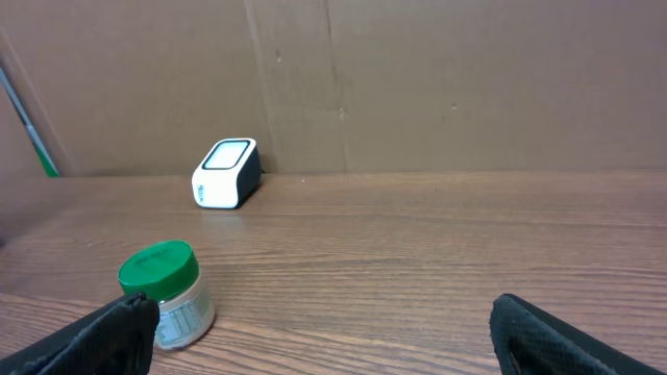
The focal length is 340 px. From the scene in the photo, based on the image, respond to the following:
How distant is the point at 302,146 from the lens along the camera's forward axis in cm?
66.8

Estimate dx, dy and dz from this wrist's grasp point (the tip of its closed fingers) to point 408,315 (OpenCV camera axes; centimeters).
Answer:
(7.5, 9.0, 23.0)

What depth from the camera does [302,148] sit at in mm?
669

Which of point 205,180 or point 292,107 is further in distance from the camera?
point 292,107

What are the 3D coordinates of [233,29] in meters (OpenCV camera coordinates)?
(-0.173, -0.281, 0.603)

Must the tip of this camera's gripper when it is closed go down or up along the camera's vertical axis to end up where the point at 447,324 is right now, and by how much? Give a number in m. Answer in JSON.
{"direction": "down", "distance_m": 0.092}

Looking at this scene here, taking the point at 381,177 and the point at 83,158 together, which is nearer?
the point at 381,177

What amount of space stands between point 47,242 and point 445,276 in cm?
63.0

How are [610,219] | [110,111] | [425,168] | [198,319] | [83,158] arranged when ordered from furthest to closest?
[83,158] → [110,111] → [425,168] → [610,219] → [198,319]

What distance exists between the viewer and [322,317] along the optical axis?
1.105 feet

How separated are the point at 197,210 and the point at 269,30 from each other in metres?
0.339

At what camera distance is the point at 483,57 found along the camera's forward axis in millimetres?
517

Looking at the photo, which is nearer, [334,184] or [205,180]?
[205,180]

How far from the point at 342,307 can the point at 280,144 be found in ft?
1.343

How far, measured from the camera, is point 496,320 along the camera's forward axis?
9.2 centimetres

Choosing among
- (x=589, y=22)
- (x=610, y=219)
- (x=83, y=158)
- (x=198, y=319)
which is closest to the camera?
(x=198, y=319)

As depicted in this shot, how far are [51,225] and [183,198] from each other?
0.778ft

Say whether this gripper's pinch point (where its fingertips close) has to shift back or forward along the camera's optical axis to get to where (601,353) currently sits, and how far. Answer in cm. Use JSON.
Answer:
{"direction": "back", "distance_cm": 3.3}

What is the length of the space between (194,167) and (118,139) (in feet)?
0.696

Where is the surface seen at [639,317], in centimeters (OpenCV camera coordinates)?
(26.7, 11.4, 29.0)

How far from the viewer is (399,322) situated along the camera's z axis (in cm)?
31.8

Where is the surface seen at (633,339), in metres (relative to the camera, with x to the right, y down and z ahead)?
(0.246, 0.125, 0.273)

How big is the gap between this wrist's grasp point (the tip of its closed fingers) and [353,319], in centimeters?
25.4

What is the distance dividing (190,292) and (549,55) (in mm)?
566

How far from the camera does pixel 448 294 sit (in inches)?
13.51

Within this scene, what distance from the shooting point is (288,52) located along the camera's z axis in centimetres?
59.5

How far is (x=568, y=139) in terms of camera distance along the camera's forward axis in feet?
1.751
